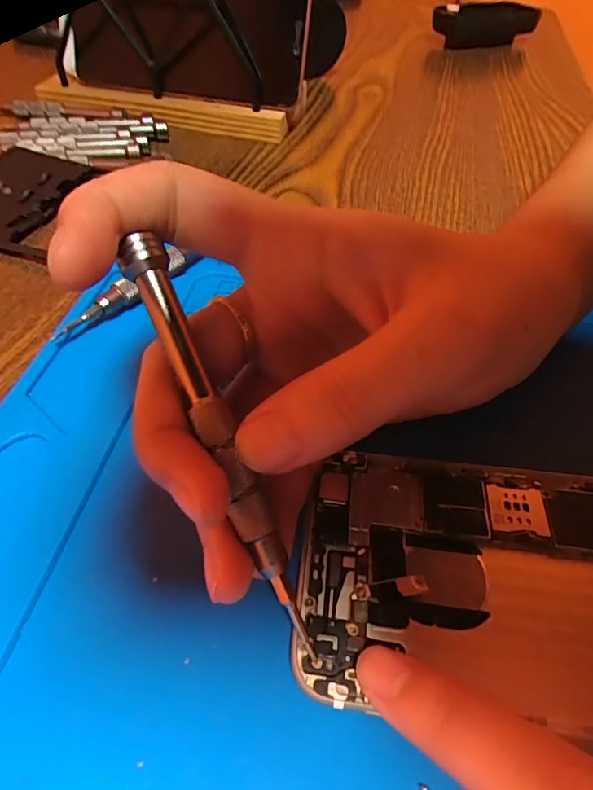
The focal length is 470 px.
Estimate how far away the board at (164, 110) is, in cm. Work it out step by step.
Endpoints: (35, 89), (288, 128)
True span ≈ 16.7 cm
Span in pixels = √((288 − 35)² + (128 − 89)²) = 256 px
Distance = focal length × true span ÷ span in pixels = 470 × 16.7 ÷ 256 = 30.7 cm
